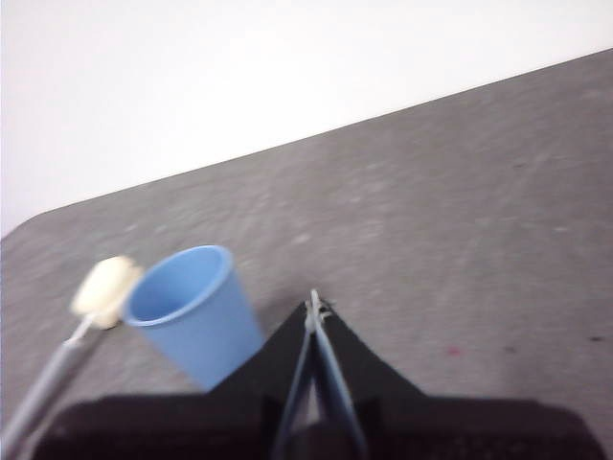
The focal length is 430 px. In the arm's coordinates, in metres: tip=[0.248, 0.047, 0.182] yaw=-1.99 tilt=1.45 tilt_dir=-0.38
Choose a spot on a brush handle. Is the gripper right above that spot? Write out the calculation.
Brush handle: at (69, 355)
Spot straight below the gripper: below the picture
Offset right in the picture ≈ -0.316 m
Offset up in the picture ≈ 0.233 m
Picture right, in the arm's axes = (cos(yaw), sin(yaw)) = (cos(-1.99), sin(-1.99)) = (-0.407, -0.913)
Picture up, in the arm's axes = (-sin(yaw), cos(yaw)) = (0.913, -0.407)
Move = offset right × picture right + offset up × picture up = -0.316 × (-0.407, -0.913) + 0.233 × (0.913, -0.407) = (0.341, 0.194) m
Goal = tip + move = (0.248, 0.047) + (0.341, 0.194) = (0.589, 0.241) m
Length of the move = √(0.341² + 0.194²) = 0.392 m
Lined up (within 0.02 m)? 0.392 ≥ 0.02, so no
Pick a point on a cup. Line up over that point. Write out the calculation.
Cup: at (203, 333)
Spot straight below the gripper: below the picture
Offset right in the picture ≈ -0.103 m
Offset up in the picture ≈ 0.115 m
Picture right, in the arm's axes = (cos(yaw), sin(yaw)) = (cos(-1.99), sin(-1.99)) = (-0.407, -0.913)
Picture up, in the arm's axes = (-sin(yaw), cos(yaw)) = (0.913, -0.407)
Move = offset right × picture right + offset up × picture up = -0.103 × (-0.407, -0.913) + 0.115 × (0.913, -0.407) = (0.147, 0.047) m
Goal = tip + move = (0.248, 0.047) + (0.147, 0.047) = (0.395, 0.094) m
Length of the move = √(0.147² + 0.047²) = 0.154 m
Already lined up (within 0.02 m)? 0.154 ≥ 0.02, so no
